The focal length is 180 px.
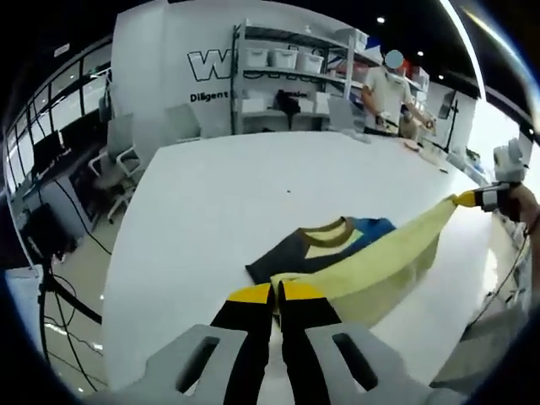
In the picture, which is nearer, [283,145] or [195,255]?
[195,255]

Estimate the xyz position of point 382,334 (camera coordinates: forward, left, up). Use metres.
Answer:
(0.188, -0.174, -0.212)

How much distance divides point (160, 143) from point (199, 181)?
204.8cm

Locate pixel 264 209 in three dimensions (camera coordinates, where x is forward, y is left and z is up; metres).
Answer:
(0.431, 0.023, -0.018)

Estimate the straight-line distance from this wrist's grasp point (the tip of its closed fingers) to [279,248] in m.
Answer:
0.212

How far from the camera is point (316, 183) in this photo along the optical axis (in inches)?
21.40

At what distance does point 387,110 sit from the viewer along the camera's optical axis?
115.9cm

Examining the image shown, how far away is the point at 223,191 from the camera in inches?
19.19

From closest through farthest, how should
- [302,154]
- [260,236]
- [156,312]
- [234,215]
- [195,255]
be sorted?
[156,312] → [195,255] → [260,236] → [234,215] → [302,154]

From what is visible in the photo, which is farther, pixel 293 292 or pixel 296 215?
pixel 296 215

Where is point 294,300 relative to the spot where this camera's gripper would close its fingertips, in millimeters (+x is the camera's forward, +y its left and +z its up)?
(-40, -14, -2)

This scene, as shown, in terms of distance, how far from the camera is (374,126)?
1.315m

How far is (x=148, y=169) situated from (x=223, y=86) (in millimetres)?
2026

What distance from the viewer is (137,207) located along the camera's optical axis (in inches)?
16.11

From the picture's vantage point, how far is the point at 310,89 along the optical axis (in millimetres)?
2467

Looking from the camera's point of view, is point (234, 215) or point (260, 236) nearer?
point (260, 236)

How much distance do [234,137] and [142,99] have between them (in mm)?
1799

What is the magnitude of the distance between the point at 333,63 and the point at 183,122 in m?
2.581

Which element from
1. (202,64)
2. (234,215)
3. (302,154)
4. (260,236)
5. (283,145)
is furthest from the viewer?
(202,64)

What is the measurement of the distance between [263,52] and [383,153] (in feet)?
5.510

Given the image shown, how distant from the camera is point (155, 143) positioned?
6.251 feet

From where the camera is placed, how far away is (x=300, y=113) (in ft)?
6.572

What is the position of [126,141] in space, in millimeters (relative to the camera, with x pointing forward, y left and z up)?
(1231, 1431, 594)

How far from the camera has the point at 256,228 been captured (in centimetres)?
37.9

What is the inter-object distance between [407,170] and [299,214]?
28.16 inches

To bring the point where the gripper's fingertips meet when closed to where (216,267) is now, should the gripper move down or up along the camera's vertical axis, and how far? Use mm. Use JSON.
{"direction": "down", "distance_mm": 66}

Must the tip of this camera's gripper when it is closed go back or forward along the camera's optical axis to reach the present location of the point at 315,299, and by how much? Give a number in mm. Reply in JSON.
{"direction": "back", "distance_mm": 39}
